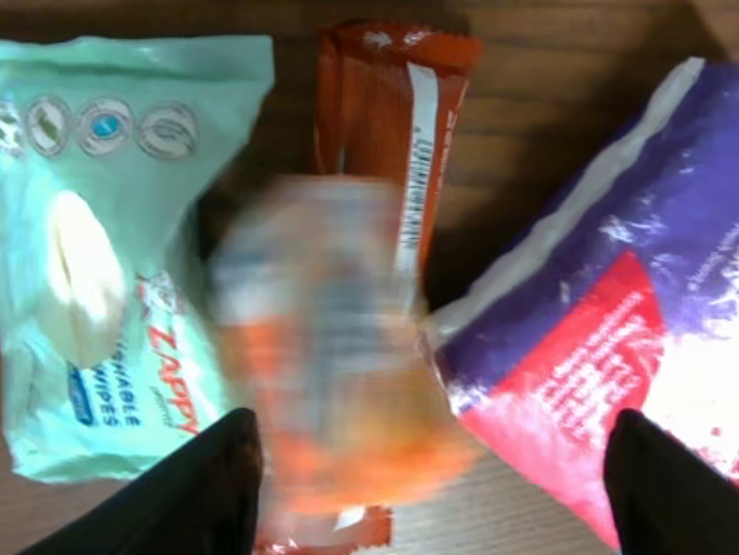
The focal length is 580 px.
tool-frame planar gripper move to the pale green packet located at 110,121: 73 mm to the left, 38 mm up.
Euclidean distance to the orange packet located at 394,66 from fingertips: 102 mm.
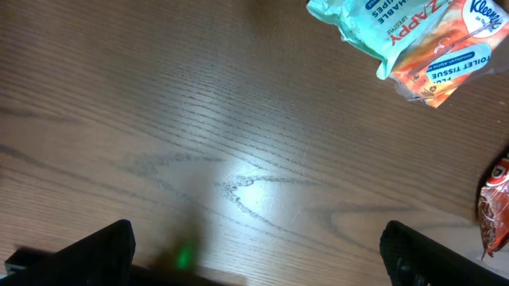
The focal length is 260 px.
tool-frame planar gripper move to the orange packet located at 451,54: 141 mm to the right, 49 mm up.
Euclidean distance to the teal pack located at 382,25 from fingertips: 161 mm.
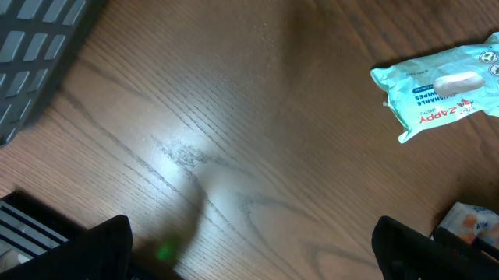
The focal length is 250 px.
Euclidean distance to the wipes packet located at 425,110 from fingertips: 226 mm.
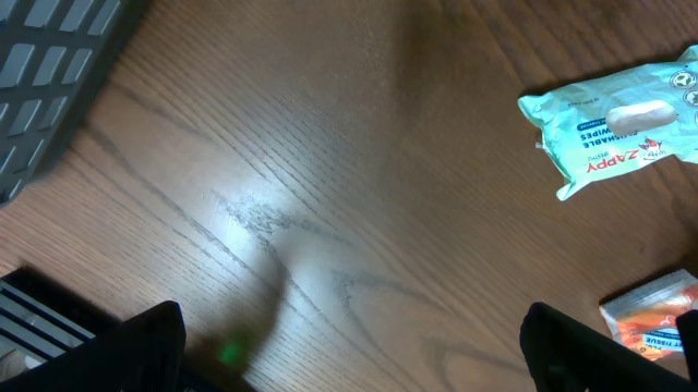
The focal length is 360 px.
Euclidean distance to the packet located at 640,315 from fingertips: 318 mm.
